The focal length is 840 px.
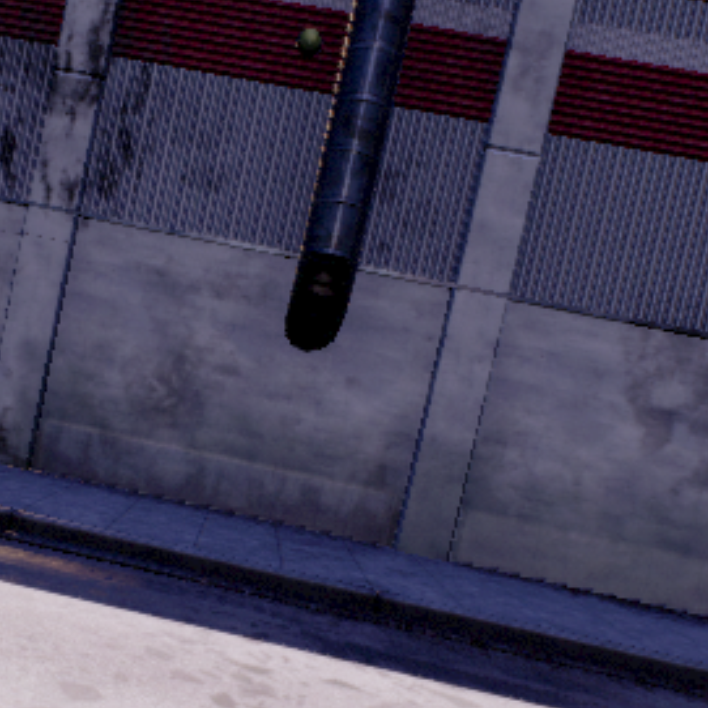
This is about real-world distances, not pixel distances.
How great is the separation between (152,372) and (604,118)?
927cm

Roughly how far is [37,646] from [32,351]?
30.6ft

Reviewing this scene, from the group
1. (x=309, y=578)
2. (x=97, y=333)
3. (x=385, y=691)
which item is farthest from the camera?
(x=97, y=333)

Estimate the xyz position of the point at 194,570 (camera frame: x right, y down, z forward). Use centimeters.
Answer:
(-213, 289, 1068)

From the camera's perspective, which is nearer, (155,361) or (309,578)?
(309,578)

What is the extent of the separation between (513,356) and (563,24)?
5837 mm

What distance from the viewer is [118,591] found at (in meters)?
8.98

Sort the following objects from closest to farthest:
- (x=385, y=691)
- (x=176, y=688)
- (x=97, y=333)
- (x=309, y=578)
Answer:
(x=176, y=688)
(x=385, y=691)
(x=309, y=578)
(x=97, y=333)

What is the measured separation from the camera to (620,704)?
970cm

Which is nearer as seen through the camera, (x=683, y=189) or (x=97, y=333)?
(x=97, y=333)

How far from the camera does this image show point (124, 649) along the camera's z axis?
7.12m

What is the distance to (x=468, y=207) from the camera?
16261mm

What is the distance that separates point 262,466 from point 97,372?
359 centimetres

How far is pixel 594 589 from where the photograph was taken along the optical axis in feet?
53.1

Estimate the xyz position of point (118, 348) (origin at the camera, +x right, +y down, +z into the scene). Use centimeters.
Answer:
(-448, -9, 1533)

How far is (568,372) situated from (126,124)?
30.5 feet

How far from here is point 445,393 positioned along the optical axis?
51.9 ft

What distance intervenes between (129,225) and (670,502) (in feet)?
36.3

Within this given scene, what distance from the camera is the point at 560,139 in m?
16.5

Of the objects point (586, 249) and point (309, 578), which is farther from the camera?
point (586, 249)

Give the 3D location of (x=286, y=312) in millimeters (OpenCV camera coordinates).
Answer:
(-1363, -730, 15756)

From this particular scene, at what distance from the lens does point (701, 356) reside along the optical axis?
1662 centimetres

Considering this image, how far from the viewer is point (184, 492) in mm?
15336
